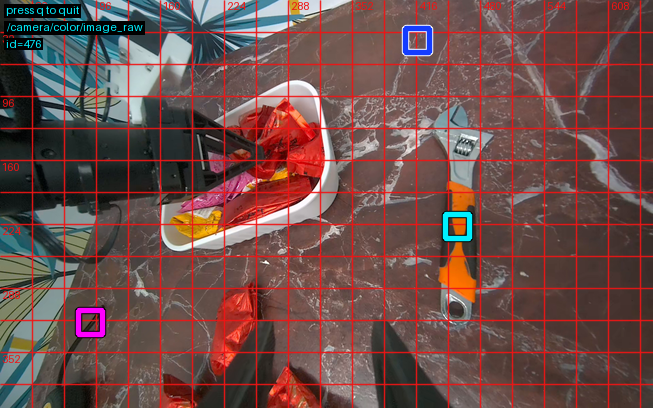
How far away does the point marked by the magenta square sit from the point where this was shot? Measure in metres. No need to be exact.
0.39 m
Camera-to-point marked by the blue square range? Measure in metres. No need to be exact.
0.31 m
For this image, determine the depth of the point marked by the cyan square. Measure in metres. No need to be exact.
0.21 m
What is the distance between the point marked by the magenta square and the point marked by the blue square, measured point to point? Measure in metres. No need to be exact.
0.66 m
